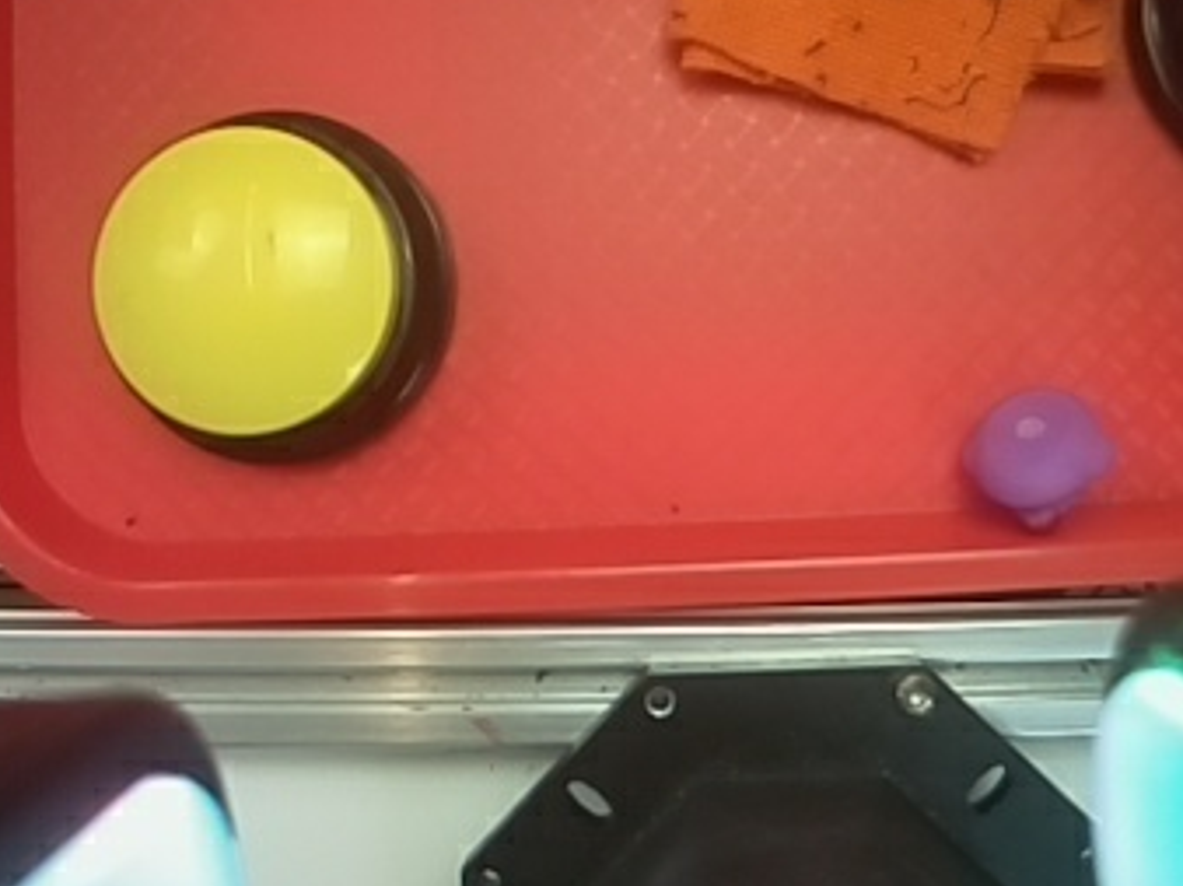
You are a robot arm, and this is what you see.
Toward the tiny lumpy lavender toy, does the yellow button need to move up or down in the image?
down
Is the tiny lumpy lavender toy wider than what fits between fingers that open to 0.01 m?
Yes.
Compared to the yellow button, is the tiny lumpy lavender toy more to the left or to the right in this photo?
right
